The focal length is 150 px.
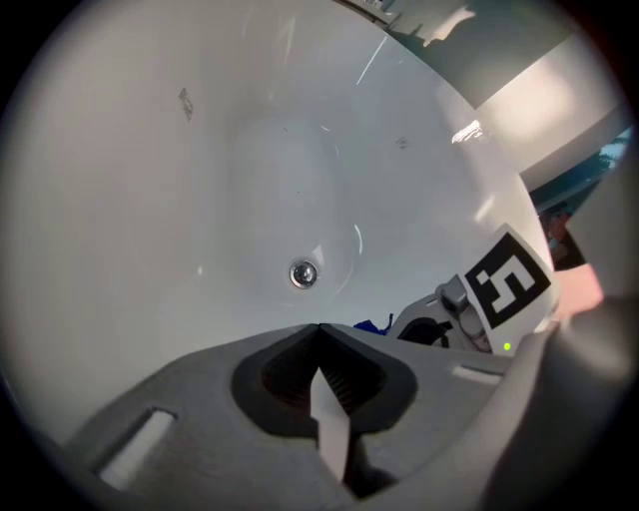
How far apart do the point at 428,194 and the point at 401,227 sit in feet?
0.345

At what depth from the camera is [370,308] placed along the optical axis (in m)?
0.350

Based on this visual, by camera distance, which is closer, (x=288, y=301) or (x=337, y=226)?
(x=288, y=301)

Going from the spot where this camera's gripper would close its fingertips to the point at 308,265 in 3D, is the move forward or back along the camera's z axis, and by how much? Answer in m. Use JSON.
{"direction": "forward", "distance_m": 0.262}

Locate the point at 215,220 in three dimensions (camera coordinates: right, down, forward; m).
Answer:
(-0.250, -0.079, 0.317)

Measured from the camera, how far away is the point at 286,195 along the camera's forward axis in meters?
0.402

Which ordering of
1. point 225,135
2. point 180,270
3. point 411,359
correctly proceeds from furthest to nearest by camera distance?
1. point 225,135
2. point 180,270
3. point 411,359

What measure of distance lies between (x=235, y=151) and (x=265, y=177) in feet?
0.471

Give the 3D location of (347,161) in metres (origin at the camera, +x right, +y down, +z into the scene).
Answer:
(0.100, -0.316, 0.468)

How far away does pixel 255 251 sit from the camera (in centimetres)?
33.7

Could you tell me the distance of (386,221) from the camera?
0.380 m

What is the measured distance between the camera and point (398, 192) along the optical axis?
360 mm

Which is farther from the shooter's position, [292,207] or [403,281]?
[292,207]

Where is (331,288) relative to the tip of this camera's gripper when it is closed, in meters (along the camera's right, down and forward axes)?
(0.025, 0.039, 0.266)

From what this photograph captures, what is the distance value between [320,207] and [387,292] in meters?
0.295

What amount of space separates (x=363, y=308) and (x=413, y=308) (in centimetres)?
20.8

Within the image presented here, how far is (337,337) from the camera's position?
80 mm

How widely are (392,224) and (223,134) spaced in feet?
1.976

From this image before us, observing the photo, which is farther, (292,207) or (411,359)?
(292,207)

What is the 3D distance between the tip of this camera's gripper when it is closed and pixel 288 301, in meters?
0.245

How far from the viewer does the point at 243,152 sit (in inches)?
15.30

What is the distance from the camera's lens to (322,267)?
0.384 meters

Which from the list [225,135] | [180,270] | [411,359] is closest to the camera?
[411,359]

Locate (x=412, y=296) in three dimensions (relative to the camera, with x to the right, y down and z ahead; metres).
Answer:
(0.213, 0.101, 0.302)

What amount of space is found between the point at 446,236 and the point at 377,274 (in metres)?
0.186

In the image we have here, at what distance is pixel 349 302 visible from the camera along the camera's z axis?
0.371 meters

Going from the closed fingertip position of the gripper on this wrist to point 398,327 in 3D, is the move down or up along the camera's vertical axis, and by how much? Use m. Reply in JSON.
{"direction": "down", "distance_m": 0.040}
